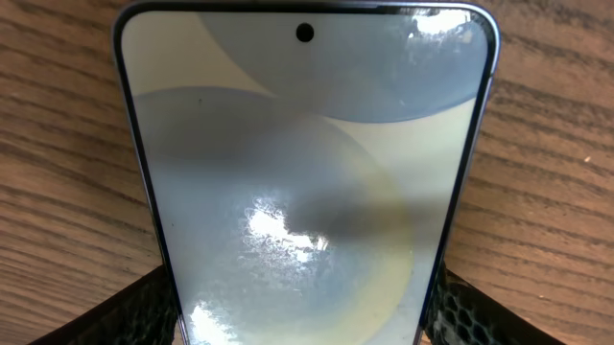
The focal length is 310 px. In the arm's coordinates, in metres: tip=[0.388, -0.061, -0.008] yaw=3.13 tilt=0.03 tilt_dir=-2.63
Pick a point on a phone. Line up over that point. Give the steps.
Phone: at (305, 103)
Where the gripper would land: (304, 283)
Gap right in the picture ≈ 0.000 m
Gap up in the picture ≈ 0.057 m
Picture right, in the arm's axes = (cos(yaw), sin(yaw)) = (cos(3.13), sin(3.13)) = (-1.000, 0.012)
Picture up, in the arm's axes = (-sin(yaw), cos(yaw)) = (-0.012, -1.000)
Move = gap right * picture right + gap up * picture up = 0.000 * (-1.000, 0.012) + 0.057 * (-0.012, -1.000) = (-0.001, -0.057) m
Target = tip + move = (0.388, -0.061) + (-0.001, -0.057) = (0.387, -0.118) m
Length of the move = sqrt((-0.001)^2 + (-0.057)^2) = 0.057 m
Already lined up (within 0.02 m)? 0.057 >= 0.02, so no
